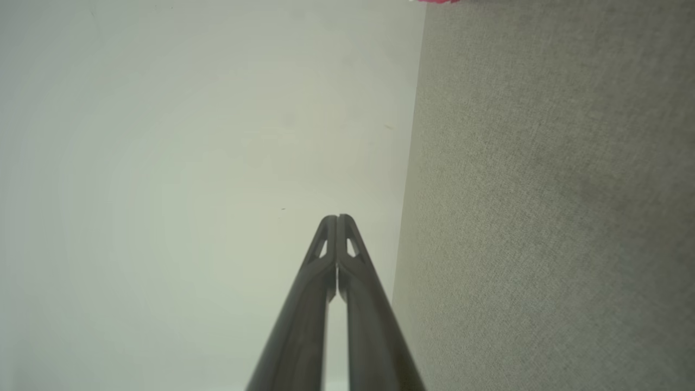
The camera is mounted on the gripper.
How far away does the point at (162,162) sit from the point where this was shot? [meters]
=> 0.399m
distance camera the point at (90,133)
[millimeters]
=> 366mm
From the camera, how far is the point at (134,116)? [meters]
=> 0.367m
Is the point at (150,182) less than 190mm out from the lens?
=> no
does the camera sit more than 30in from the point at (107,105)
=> no
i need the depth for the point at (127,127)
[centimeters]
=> 36.9cm
